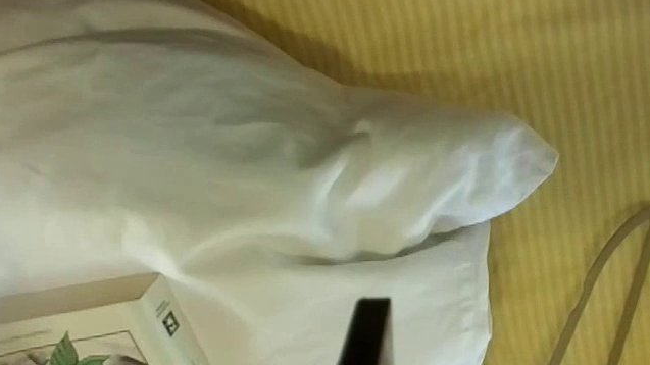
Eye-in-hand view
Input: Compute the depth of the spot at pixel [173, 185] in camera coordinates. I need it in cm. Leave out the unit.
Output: 34
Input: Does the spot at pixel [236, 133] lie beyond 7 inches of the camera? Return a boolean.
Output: True
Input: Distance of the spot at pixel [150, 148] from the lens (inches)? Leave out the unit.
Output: 14
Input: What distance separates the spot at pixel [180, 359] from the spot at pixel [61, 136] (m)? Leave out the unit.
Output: 0.11
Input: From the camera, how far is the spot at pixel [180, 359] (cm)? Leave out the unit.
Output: 35
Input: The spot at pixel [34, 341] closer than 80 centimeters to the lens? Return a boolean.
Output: True
